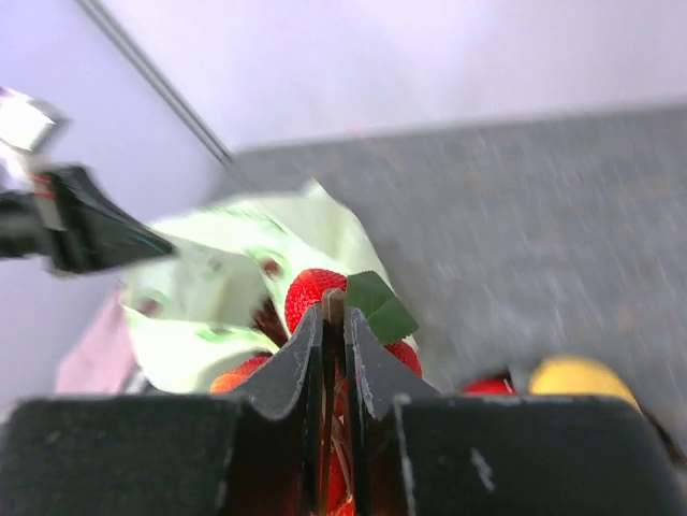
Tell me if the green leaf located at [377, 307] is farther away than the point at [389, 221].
No
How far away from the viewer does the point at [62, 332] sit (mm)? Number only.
824
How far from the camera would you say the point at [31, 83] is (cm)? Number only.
74.9
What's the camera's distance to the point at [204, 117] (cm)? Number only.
100.3
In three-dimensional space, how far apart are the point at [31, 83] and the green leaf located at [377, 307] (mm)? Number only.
881
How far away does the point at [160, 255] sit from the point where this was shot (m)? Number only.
0.413
